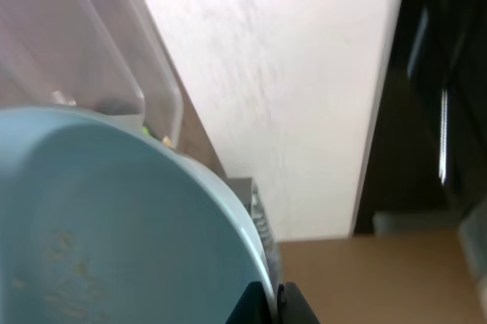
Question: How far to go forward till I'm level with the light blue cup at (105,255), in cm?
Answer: 4.0

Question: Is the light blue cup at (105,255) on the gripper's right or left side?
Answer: left

